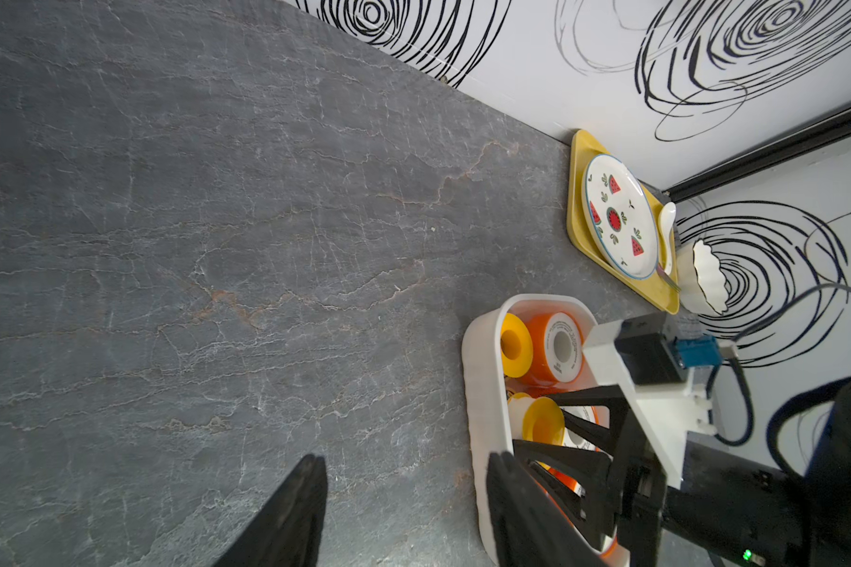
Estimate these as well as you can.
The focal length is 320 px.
(1) How far forward, along the gripper's axis, is the all-yellow spool @ (517, 346) from the tips of the jaws? Use metres.
Solution: 0.194 m
(2) My fingers vs the all-yellow spool @ (517, 346): how far apart, left to right? Use metres.
Solution: 0.111 m right
